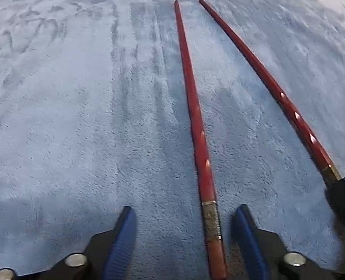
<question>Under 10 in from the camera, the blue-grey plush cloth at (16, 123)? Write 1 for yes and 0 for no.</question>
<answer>1</answer>
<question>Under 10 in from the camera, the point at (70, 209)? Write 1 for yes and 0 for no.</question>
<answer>1</answer>
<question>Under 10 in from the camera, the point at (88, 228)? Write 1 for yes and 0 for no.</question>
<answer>1</answer>
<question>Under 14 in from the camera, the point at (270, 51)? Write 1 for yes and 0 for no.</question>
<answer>1</answer>
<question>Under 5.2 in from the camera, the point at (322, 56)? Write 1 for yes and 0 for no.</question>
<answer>0</answer>
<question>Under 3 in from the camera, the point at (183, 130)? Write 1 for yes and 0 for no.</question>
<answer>0</answer>
